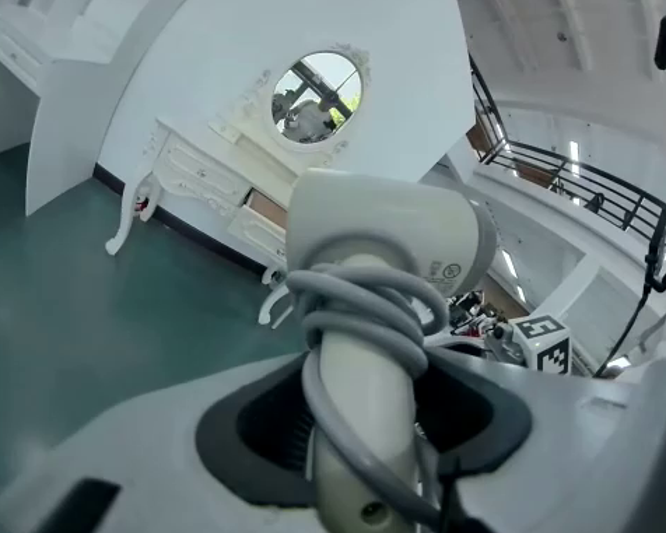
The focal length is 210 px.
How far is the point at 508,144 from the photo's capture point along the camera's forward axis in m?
2.70

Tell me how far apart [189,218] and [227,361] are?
0.96 m

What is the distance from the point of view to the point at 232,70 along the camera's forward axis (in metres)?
0.82

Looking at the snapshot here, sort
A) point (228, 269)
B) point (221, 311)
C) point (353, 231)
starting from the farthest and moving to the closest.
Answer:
point (228, 269) > point (221, 311) > point (353, 231)

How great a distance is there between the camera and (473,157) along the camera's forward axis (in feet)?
9.14

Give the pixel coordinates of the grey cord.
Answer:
[364,301]

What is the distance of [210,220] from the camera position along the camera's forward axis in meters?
1.34

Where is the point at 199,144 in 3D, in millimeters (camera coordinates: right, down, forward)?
(-540, -469, 694)

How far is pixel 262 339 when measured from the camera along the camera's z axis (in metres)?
1.28

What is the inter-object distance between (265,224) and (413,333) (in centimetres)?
73.8

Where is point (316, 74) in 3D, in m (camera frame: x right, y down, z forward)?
(-0.118, -1.099, 0.947)

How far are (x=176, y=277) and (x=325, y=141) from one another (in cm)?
119.2

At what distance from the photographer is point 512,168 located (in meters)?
2.68

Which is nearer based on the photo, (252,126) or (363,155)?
(252,126)

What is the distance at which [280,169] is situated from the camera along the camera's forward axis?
1166mm

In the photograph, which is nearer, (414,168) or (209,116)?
(209,116)

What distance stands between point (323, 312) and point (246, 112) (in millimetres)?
1315

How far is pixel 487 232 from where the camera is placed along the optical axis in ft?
0.36
